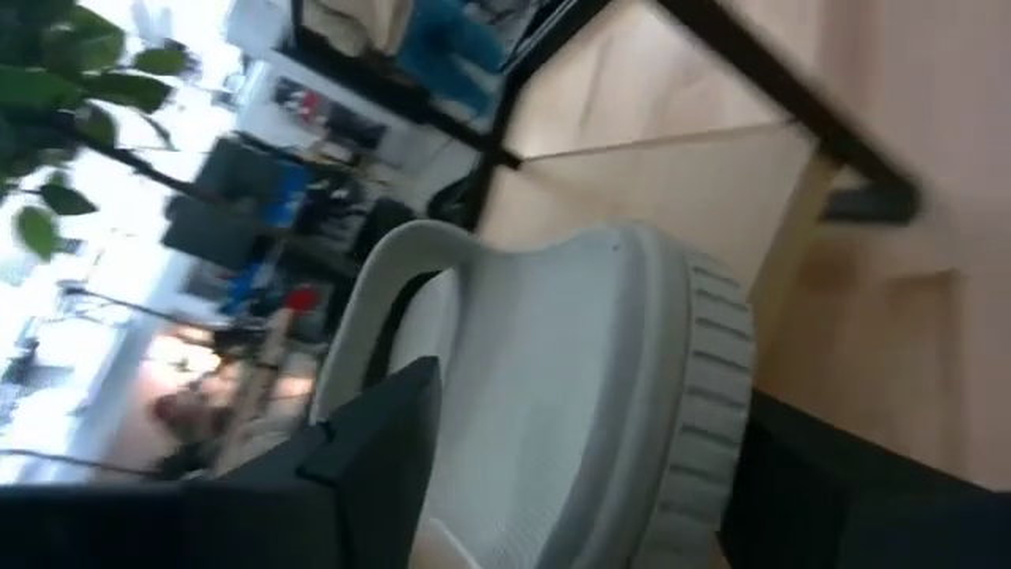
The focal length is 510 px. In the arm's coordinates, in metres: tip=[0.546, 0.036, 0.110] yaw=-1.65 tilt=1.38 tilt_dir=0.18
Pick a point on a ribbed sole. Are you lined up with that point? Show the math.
Ribbed sole: at (706, 437)
Where the gripper would land, going straight down: (791, 501)
Gap right in the image: about 0.027 m, after correcting for the viewing angle (in raw pixels, the point is left of the landing spot)
Gap up in the image: about -0.029 m, after correcting for the viewing angle (in raw pixels, the point is above the landing spot)
Image right, in the arm's axes = (cos(yaw), sin(yaw)) = (cos(-1.65), sin(-1.65)) = (-0.079, -0.997)
Image up, in the arm's axes = (-sin(yaw), cos(yaw)) = (0.997, -0.079)
Move = gap right * image right + gap up * image up = 0.027 * (-0.079, -0.997) + (-0.029) * (0.997, -0.079) = (-0.031, -0.025) m
New position = tip + move = (0.546, 0.036) + (-0.031, -0.025) = (0.515, 0.011) m
Length of the move = sqrt((-0.031)^2 + (-0.025)^2) = 0.040 m
Lined up (within 0.02 m)? 0.040 >= 0.02, so no
